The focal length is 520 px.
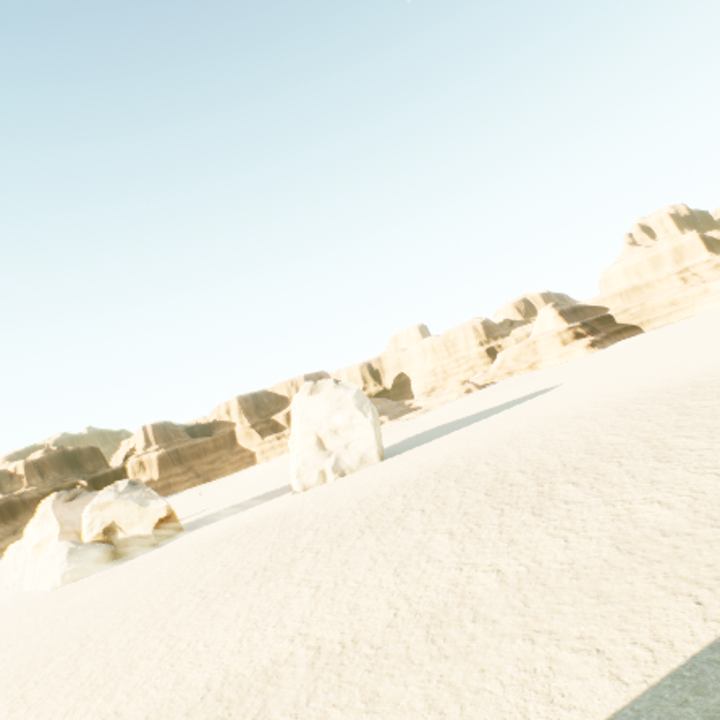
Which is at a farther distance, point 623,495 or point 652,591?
point 623,495

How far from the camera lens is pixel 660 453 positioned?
1385 cm

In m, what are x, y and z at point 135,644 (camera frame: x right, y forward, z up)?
(-5.99, 14.34, -7.65)

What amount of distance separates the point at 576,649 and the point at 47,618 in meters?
23.9

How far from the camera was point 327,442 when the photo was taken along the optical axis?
36.5 metres

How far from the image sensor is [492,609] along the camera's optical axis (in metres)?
8.71

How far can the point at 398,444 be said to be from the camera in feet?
145

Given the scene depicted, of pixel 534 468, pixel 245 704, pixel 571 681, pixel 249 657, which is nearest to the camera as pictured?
pixel 571 681

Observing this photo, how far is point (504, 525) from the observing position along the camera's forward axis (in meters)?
12.8

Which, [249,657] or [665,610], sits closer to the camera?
[665,610]

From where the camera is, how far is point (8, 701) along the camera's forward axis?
532 inches

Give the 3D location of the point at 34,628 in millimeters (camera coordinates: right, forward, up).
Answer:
(-13092, 21774, -10880)

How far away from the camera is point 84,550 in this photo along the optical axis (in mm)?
32272

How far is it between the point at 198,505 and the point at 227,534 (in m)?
31.8

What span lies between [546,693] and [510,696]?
0.44 m

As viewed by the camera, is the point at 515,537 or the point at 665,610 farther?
the point at 515,537

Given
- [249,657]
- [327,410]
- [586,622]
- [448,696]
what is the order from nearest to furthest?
[448,696]
[586,622]
[249,657]
[327,410]

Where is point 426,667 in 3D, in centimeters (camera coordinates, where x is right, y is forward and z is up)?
(99, 770, -453)

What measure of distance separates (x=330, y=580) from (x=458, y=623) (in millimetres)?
5650

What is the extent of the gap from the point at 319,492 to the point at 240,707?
909 inches

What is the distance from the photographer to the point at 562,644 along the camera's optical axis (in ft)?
22.9

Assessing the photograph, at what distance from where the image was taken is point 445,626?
8711mm

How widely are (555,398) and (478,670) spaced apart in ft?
102
